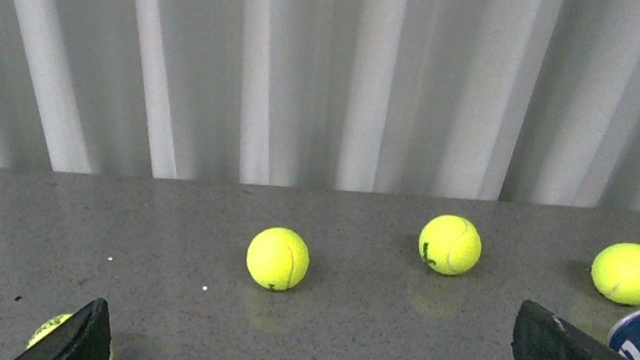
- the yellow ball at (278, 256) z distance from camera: 51.5 centimetres.
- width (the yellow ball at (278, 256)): 6.5 centimetres.
